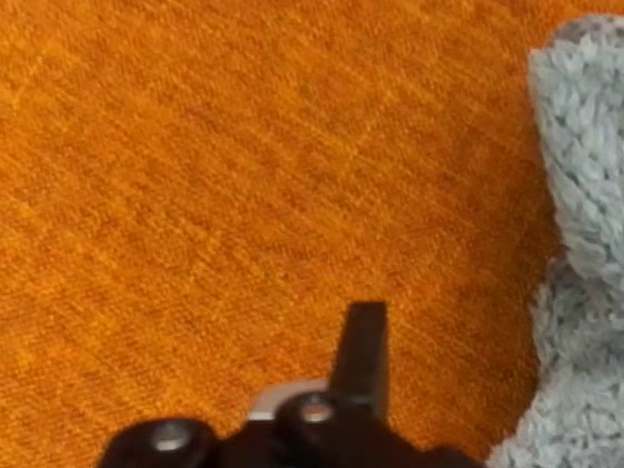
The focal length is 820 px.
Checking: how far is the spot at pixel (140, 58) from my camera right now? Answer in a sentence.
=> Looking through the camera, the spot at pixel (140, 58) is about 25.2 cm away.
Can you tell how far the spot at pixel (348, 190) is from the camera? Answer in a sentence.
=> The spot at pixel (348, 190) lies at roughly 23.8 cm from the camera.
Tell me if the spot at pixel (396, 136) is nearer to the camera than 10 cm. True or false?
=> false
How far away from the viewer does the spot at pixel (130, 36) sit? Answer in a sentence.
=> The camera depth at the spot at pixel (130, 36) is 25.3 cm.
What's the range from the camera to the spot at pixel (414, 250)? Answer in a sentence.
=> Seen from the camera, the spot at pixel (414, 250) lies at a depth of 23.4 cm.
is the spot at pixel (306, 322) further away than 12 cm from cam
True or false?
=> true
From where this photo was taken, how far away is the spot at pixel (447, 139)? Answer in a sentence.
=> The spot at pixel (447, 139) appears at a camera distance of 23.3 cm.
